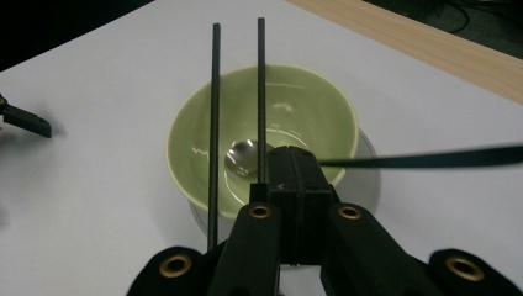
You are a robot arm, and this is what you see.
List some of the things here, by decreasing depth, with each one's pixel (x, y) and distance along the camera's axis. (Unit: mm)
- green bowl: [305, 109]; 213 mm
- grey plate: [360, 186]; 210 mm

